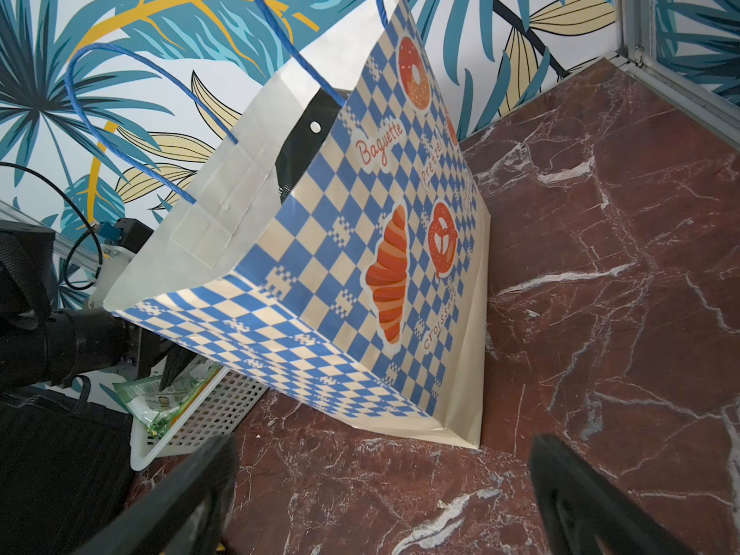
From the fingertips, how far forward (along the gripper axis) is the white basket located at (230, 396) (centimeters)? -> about 26.7 cm
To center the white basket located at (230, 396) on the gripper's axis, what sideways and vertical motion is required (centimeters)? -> 22.2 cm left; 26.4 cm down
